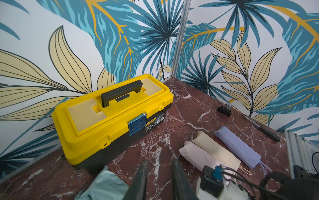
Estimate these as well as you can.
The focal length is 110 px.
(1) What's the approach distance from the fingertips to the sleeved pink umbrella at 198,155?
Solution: 209 mm
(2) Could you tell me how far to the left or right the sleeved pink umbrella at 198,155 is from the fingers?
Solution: right 142 mm
